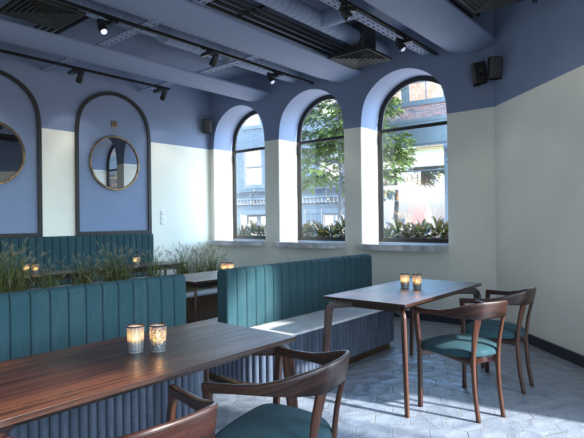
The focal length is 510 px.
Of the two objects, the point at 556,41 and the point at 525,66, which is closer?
the point at 556,41

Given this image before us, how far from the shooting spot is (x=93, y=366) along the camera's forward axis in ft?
6.73

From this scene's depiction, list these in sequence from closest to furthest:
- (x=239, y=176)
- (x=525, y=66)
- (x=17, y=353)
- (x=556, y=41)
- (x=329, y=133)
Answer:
(x=17, y=353) → (x=556, y=41) → (x=525, y=66) → (x=329, y=133) → (x=239, y=176)

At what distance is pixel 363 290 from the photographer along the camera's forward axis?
418 centimetres

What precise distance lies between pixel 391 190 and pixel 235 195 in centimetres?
335

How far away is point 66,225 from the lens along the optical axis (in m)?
7.36

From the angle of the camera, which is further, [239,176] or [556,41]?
[239,176]

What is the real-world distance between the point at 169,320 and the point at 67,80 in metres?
5.27

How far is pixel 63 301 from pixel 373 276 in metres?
4.89

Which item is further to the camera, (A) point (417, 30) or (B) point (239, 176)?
(B) point (239, 176)

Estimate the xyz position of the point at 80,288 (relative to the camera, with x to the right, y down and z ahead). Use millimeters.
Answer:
(-1297, 429, 3106)

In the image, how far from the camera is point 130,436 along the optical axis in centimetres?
133

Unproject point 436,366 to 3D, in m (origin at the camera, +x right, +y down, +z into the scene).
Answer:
(1.30, 1.33, 4.58)

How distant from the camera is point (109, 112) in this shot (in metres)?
7.90

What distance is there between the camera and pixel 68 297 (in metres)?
3.05

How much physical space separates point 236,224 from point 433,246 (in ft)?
14.4

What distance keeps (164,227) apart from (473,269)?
16.6ft

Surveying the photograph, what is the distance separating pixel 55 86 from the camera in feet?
23.8

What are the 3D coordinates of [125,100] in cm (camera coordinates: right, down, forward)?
(-267, -190, 812)

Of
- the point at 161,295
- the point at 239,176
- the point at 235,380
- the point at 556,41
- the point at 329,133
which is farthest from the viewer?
the point at 239,176

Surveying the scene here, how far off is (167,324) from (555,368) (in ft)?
11.1

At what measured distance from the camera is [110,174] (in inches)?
310

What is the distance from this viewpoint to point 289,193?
336 inches
